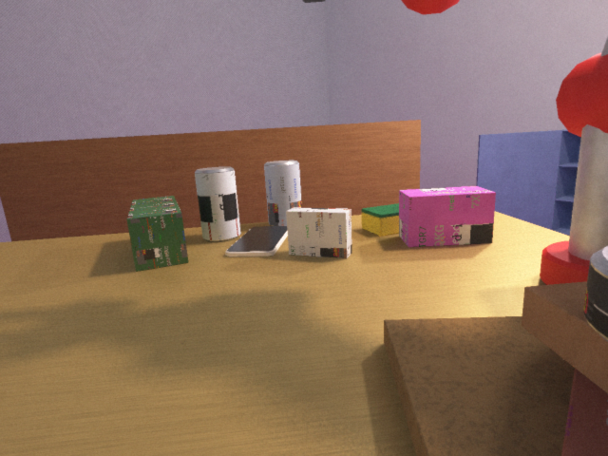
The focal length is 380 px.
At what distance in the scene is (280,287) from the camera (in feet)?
1.431

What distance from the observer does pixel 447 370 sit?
9.32 inches

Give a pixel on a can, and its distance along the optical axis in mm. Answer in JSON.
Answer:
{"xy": [281, 190], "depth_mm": 688}

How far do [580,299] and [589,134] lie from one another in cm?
22.7

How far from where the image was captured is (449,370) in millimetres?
237

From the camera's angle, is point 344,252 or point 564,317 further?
point 344,252

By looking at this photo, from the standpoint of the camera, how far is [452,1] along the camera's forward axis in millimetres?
391

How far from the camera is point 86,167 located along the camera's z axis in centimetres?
104.1

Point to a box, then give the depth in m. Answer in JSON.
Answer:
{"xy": [446, 216], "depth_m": 0.541}

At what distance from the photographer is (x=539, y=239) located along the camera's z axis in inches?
21.80

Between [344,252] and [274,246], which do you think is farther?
[274,246]

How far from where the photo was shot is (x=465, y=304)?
36.9cm

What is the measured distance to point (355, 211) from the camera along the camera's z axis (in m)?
1.144

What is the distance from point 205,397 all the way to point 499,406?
18.2 centimetres

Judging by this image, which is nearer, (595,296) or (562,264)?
(595,296)

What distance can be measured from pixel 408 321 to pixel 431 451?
127mm

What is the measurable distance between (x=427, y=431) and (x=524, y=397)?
6.5cm

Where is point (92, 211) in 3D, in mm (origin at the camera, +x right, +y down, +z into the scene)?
(-600, -47, 1070)

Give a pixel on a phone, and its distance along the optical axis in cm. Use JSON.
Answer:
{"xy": [258, 241], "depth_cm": 59.9}

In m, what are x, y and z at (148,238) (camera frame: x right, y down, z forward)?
(-0.212, 0.015, 0.514)
